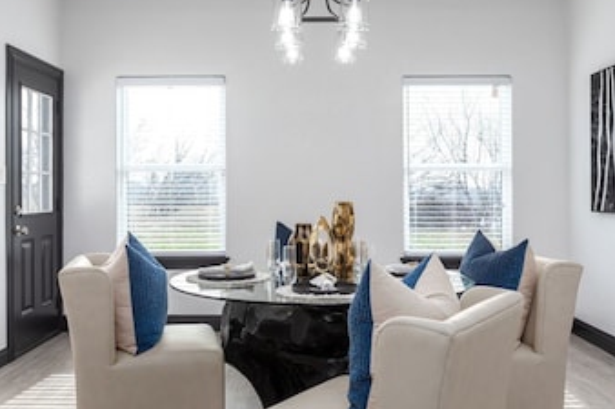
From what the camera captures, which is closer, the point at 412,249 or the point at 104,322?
the point at 104,322

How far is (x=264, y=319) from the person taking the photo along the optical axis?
278 cm

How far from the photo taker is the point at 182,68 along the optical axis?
197 inches

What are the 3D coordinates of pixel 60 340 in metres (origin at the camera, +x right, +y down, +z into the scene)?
(-1.83, 1.01, 4.73)

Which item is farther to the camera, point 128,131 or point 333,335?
point 128,131

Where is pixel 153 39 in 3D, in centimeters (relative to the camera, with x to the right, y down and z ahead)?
(-122, -132, 499)

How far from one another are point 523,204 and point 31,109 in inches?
150

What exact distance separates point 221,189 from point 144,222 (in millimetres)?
674

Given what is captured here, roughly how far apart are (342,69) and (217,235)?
167cm

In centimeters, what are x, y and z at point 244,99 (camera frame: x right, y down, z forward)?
(-50, -84, 500)

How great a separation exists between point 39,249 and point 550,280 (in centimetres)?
357

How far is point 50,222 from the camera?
4.80 meters

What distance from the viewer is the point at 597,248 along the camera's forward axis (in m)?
4.54

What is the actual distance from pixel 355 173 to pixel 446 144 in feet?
2.57

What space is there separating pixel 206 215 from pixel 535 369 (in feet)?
10.1

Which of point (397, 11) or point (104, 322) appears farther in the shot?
point (397, 11)

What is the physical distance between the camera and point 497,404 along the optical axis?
1750 mm

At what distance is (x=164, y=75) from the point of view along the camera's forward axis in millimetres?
5002

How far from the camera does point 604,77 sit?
434 centimetres

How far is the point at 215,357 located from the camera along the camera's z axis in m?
2.64

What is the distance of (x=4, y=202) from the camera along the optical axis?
4101 mm
